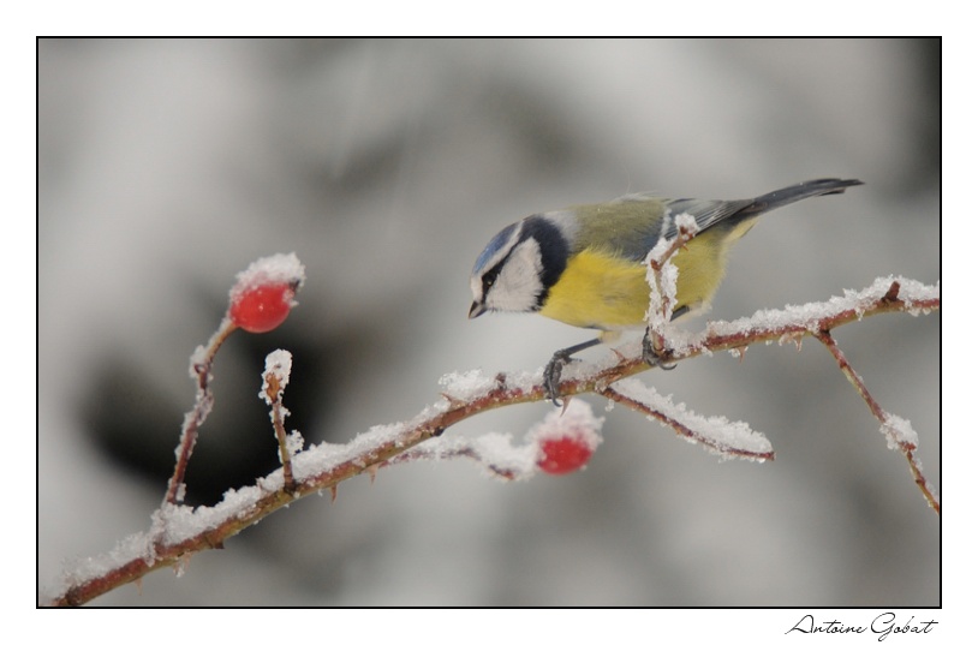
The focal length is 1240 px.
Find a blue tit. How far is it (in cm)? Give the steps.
Position in the image: (613, 258)
Opposite edges: (472, 302), (862, 183)
Apparent size = sqrt((862 - 472)^2 + (302 - 183)^2) = 408 px
Physical size: about 12.6 cm
Depth = focal length * physical size / apparent size = 1240 * 12.6 / 408 = 38.3 cm
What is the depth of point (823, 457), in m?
0.45
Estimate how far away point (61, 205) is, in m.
0.40
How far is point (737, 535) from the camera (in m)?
0.45
